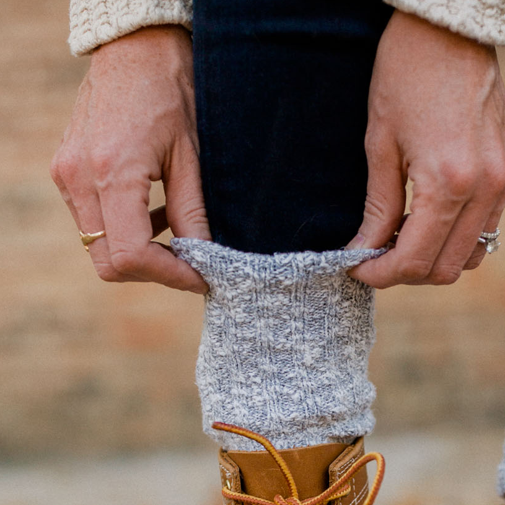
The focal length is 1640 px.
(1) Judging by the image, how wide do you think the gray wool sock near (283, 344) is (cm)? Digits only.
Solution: 9.9
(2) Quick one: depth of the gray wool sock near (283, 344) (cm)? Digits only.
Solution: 85.7
